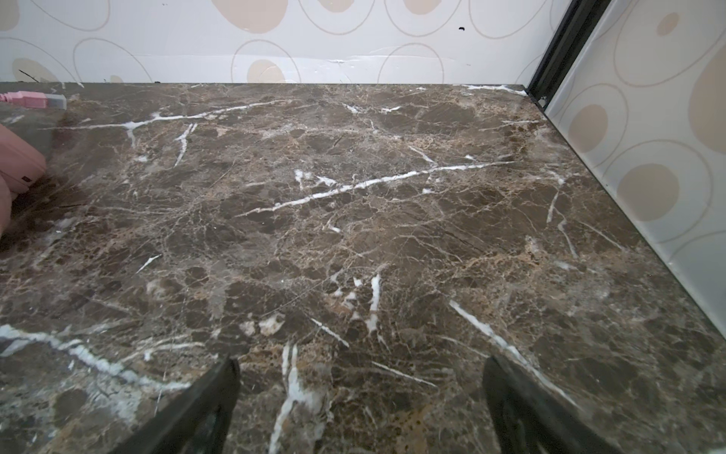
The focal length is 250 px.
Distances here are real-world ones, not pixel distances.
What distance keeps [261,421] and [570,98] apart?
0.504 metres

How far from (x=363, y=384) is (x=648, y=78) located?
40.7 cm

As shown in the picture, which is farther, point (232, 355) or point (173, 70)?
point (173, 70)

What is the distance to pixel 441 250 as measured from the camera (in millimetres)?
204

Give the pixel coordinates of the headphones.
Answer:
(19, 165)

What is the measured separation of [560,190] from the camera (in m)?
0.245

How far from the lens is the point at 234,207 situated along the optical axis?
8.85 inches

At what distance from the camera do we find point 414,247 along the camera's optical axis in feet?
0.672

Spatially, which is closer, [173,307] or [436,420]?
[436,420]

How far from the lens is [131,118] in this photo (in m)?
0.298

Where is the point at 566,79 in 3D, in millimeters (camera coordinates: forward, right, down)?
(374, 300, -200)

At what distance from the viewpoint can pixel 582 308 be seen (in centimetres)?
17.9

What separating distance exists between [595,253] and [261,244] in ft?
0.884

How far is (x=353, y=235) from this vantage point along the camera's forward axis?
0.211 meters

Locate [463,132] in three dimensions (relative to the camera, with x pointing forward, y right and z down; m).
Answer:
(0.297, 0.118, -0.100)

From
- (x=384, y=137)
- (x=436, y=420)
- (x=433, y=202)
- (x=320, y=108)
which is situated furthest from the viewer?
(x=320, y=108)

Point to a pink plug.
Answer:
(27, 98)

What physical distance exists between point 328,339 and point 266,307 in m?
0.049

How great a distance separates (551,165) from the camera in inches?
10.47
